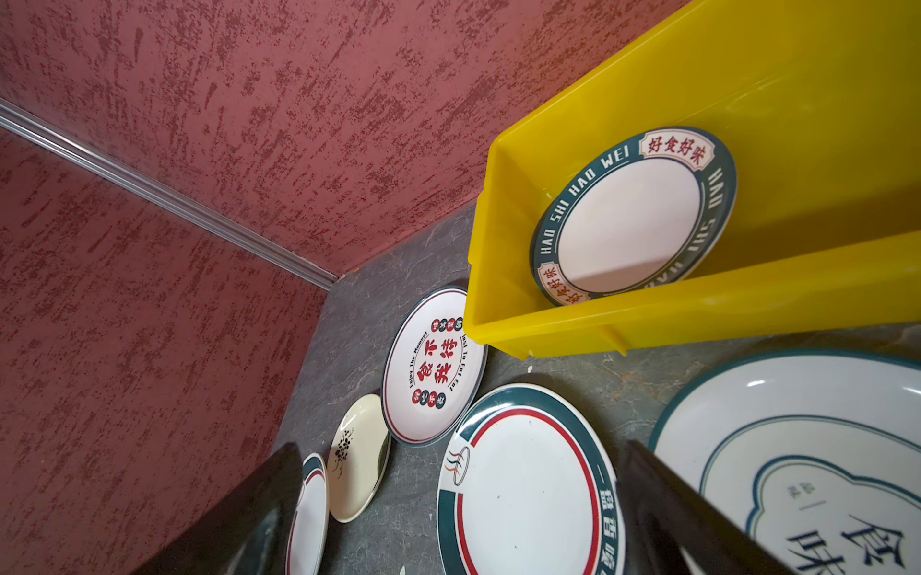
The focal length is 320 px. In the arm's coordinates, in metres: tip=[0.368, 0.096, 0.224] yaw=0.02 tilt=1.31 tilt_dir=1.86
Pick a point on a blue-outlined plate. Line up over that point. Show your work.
Blue-outlined plate: pixel (529, 510)
Going straight down, the gripper lands at: (675, 527)
Error right in the picture ≈ -0.107 m
Error up in the picture ≈ 0.020 m
Picture right, in the arm's axes = (cos(yaw), sin(yaw)) = (cos(0.02), sin(0.02)) = (1.000, 0.020)
Picture up, in the arm's axes = (-sin(yaw), cos(yaw)) = (-0.020, 1.000)
Move = error right * picture right + error up * picture up = -0.107 * (1.000, 0.020) + 0.020 * (-0.020, 1.000) = (-0.107, 0.018) m
Target = tip + move = (0.368, 0.096) + (-0.107, 0.018) = (0.261, 0.114) m
Length of the move = sqrt((-0.107)^2 + 0.018^2) = 0.109 m
Lined up before moving (within 0.02 m)? 0.109 >= 0.02, so no
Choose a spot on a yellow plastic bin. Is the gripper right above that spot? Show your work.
Yellow plastic bin: pixel (797, 78)
Going straight down, the gripper lands at: (675, 527)
Error right in the picture ≈ 0.213 m
Error up in the picture ≈ 0.263 m
Picture right, in the arm's axes = (cos(yaw), sin(yaw)) = (cos(0.02), sin(0.02)) = (1.000, 0.020)
Picture up, in the arm's axes = (-sin(yaw), cos(yaw)) = (-0.020, 1.000)
Move = error right * picture right + error up * picture up = 0.213 * (1.000, 0.020) + 0.263 * (-0.020, 1.000) = (0.208, 0.267) m
Target = tip + move = (0.368, 0.096) + (0.208, 0.267) = (0.576, 0.363) m
Length of the move = sqrt(0.208^2 + 0.267^2) = 0.338 m
Lined up (within 0.02 m)? 0.338 >= 0.02, so no
